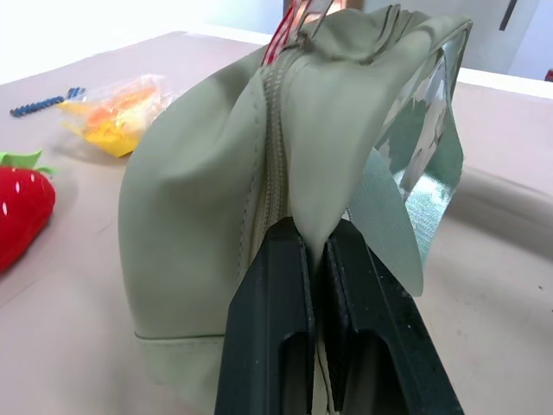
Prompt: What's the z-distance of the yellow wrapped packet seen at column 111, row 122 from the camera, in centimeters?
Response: 32.4 cm

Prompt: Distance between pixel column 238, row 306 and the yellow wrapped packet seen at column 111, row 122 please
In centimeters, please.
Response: 31.8 cm

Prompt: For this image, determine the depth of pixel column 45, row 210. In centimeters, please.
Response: 26.3 cm

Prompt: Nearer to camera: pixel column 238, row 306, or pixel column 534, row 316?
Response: Pixel column 238, row 306

